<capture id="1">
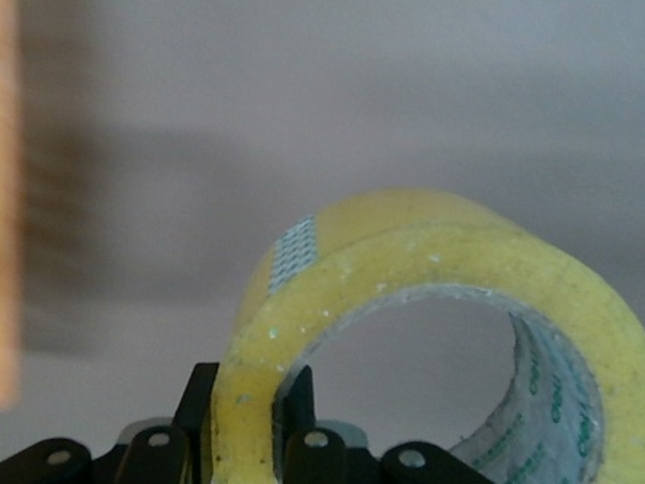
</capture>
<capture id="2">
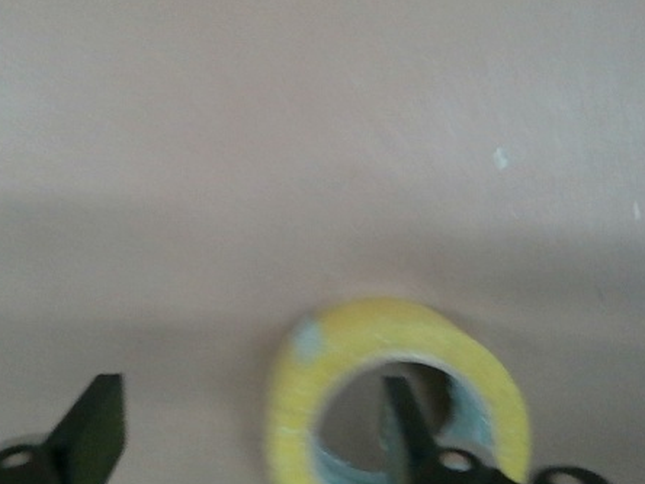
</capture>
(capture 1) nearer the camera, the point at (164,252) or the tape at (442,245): The tape at (442,245)
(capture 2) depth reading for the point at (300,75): 26.7 cm
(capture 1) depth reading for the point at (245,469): 14.1 cm
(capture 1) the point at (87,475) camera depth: 11.0 cm
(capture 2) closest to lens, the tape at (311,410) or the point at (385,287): The tape at (311,410)
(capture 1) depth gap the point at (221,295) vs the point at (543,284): 25.0 cm
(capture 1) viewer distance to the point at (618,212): 39.5 cm
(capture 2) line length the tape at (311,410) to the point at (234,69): 15.9 cm
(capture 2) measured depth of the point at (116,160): 26.4 cm
